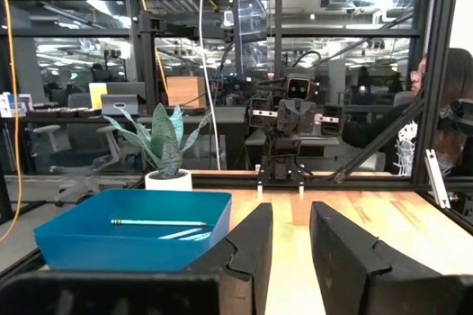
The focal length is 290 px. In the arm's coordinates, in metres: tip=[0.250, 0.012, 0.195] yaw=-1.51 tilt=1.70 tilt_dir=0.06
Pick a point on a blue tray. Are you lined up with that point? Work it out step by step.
Blue tray: at (84, 244)
Spot straight below the gripper: below the picture
Error right in the picture ≈ -0.258 m
Error up in the picture ≈ 0.258 m
Picture right, in the arm's axes = (cos(yaw), sin(yaw)) = (cos(-1.51), sin(-1.51)) = (0.061, -0.998)
Picture up, in the arm's axes = (-sin(yaw), cos(yaw)) = (0.998, 0.061)
Move = error right × picture right + error up × picture up = -0.258 × (0.061, -0.998) + 0.258 × (0.998, 0.061) = (0.242, 0.273) m
New position = tip + move = (0.250, 0.012) + (0.242, 0.273) = (0.492, 0.285) m
Distance to move = √(0.242² + 0.273²) = 0.365 m
Lined up (within 0.02 m)? 0.365 ≥ 0.02, so no
